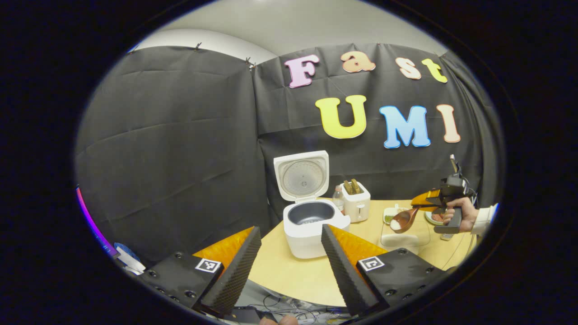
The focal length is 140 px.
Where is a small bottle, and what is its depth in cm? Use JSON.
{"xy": [337, 195], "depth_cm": 68.9}
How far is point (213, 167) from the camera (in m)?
0.81
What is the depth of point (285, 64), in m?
0.99
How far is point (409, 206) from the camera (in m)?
0.64
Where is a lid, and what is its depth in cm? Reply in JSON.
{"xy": [301, 168], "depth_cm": 66.2}
